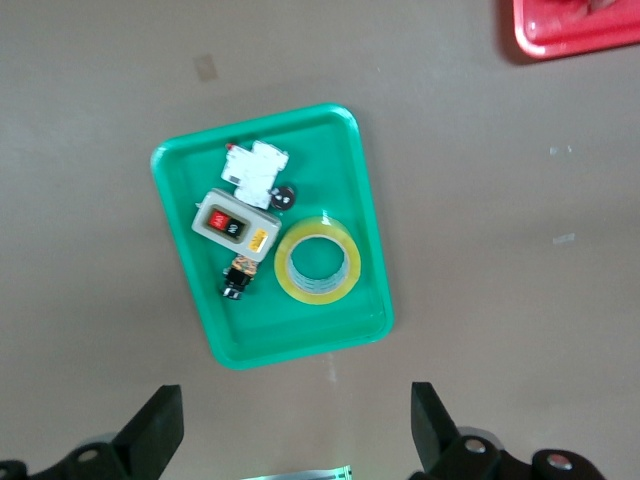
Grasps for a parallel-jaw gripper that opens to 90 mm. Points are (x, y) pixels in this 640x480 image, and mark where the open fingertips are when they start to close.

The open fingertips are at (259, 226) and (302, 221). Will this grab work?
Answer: No

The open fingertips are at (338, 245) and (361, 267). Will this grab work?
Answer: No

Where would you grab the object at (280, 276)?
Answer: [[268, 259], [299, 258]]

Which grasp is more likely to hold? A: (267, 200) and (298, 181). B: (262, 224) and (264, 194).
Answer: A

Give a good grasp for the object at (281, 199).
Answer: [[266, 185], [302, 202]]

